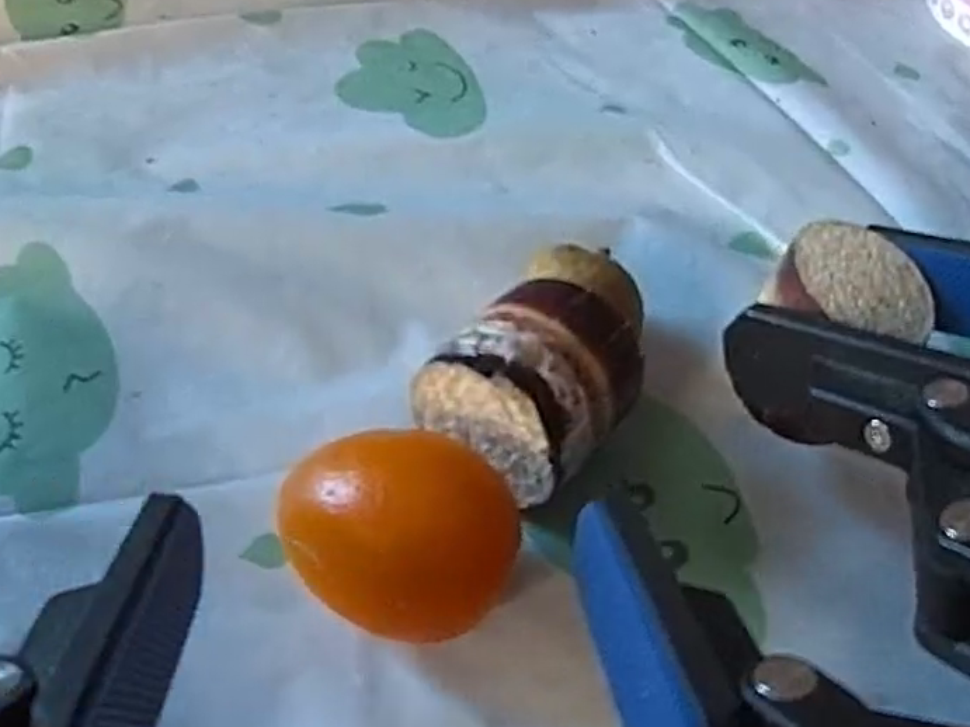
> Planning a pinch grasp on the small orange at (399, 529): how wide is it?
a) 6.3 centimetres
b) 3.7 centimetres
b)
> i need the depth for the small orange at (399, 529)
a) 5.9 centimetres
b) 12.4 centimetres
b)
